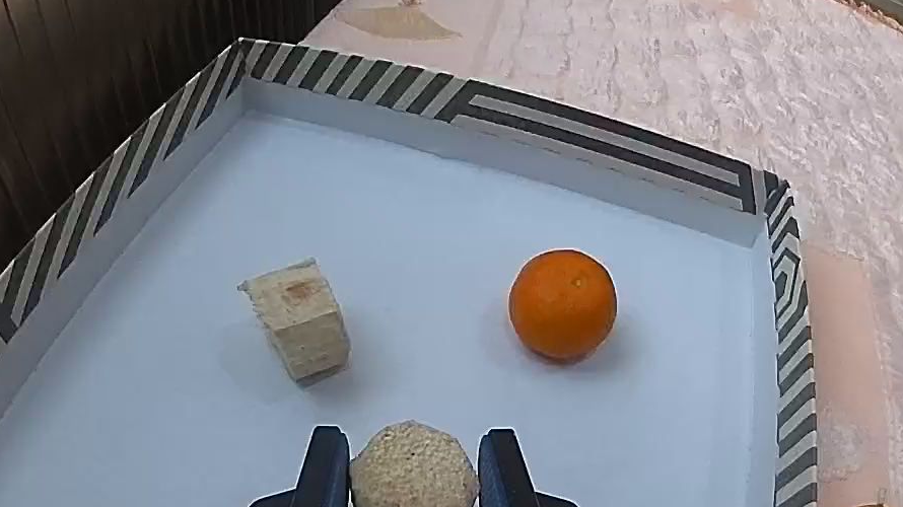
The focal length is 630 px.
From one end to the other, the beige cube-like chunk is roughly 3.3 cm.
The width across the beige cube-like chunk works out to 2.0 cm.
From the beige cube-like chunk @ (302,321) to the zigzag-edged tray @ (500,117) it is 11.6 cm.
